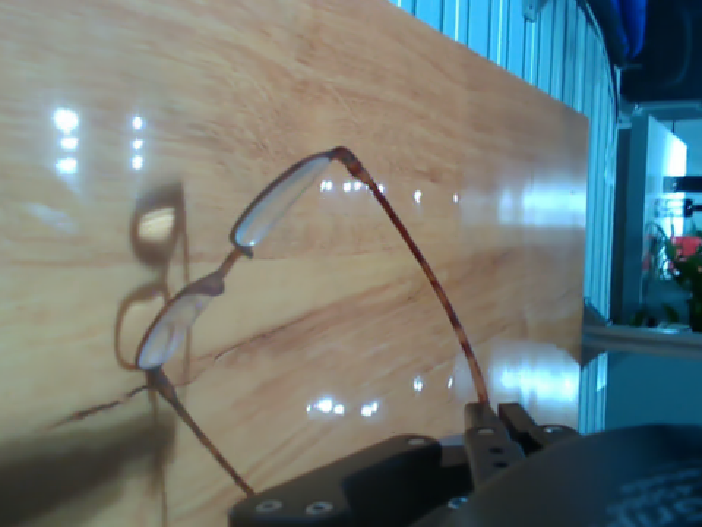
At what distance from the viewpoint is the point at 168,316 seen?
11.63 inches

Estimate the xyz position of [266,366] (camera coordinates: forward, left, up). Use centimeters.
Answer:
(35.1, 4.4, -5.4)

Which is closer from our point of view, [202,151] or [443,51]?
[202,151]

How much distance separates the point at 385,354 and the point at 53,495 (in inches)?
9.52

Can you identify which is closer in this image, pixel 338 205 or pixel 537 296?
pixel 338 205

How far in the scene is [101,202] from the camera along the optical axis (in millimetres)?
265

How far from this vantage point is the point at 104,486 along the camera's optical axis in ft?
0.895

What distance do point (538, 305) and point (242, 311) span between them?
47.5 centimetres

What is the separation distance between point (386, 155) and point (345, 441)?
188mm

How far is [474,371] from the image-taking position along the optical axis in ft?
1.923

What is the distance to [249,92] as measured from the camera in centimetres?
33.0

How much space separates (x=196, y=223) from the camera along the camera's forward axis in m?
0.306

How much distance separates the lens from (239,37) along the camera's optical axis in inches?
12.69

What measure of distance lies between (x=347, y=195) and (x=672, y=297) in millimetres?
1938

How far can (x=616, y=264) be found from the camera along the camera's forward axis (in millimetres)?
2090

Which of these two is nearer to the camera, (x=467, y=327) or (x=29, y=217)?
(x=29, y=217)

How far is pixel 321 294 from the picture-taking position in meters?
0.388

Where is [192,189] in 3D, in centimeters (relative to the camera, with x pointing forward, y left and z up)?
(30.3, 7.2, 3.3)

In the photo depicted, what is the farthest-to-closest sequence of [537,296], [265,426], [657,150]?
[657,150] > [537,296] > [265,426]

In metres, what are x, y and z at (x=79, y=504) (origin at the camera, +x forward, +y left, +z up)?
(0.264, 0.105, -0.094)

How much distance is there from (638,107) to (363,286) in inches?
102.55

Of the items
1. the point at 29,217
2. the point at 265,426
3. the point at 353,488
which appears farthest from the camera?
the point at 265,426

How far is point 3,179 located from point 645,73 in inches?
104.16
